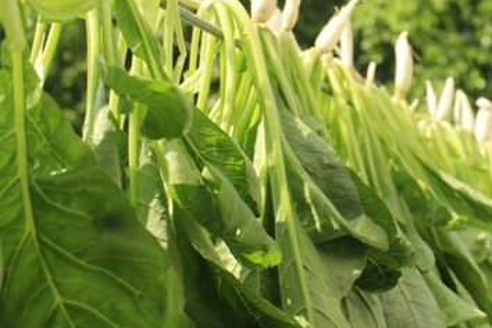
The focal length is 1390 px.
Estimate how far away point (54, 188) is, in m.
1.314
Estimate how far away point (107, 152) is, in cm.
137.0
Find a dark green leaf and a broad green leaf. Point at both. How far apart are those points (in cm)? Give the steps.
Dark green leaf: pixel (217, 207), depth ≈ 143.7 cm
Broad green leaf: pixel (129, 14), depth ≈ 157.1 cm
Difference in the image plane ≈ 23.7 cm
Depth difference = 157.1 − 143.7 = 13.4 cm
Straight-line distance = √(difference in the image plane² + depth difference²) = √(23.7² + 13.4²) = 27.2 cm
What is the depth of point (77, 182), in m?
1.311
